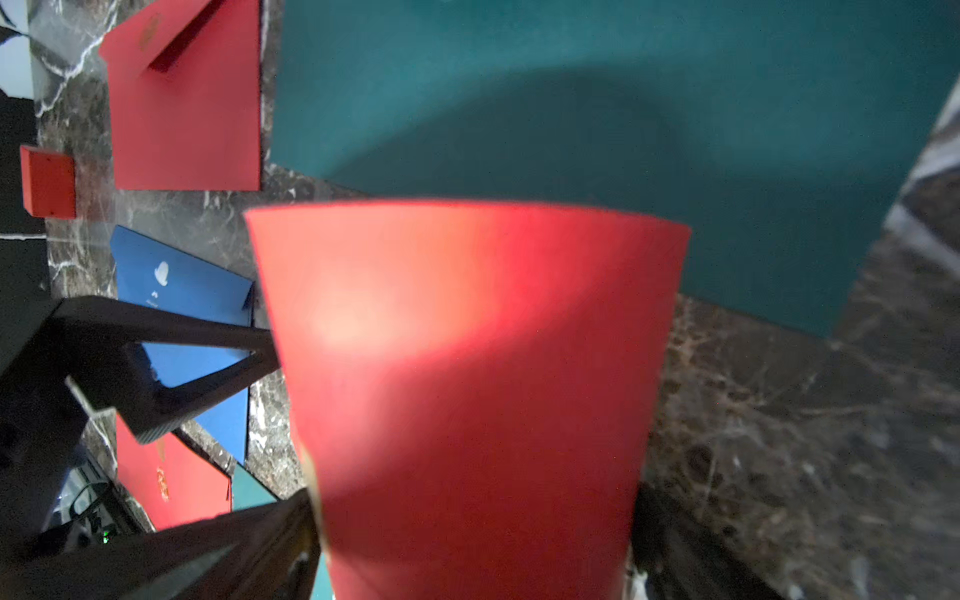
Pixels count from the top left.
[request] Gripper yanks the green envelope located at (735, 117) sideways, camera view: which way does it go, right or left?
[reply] left
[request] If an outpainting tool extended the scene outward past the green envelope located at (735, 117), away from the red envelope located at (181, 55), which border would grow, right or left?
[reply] right
